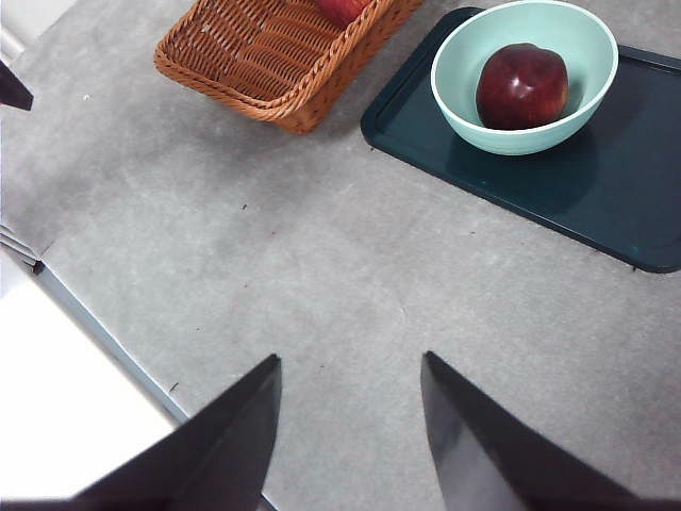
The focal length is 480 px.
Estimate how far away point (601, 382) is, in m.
0.281
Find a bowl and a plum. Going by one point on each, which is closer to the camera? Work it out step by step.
Bowl: pixel (458, 64), depth ≈ 36.6 cm
Plum: pixel (521, 85), depth ≈ 32.1 cm
Comparison: 32.1 < 36.6
Closer: plum
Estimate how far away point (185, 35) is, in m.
0.472
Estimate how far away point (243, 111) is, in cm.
38.6
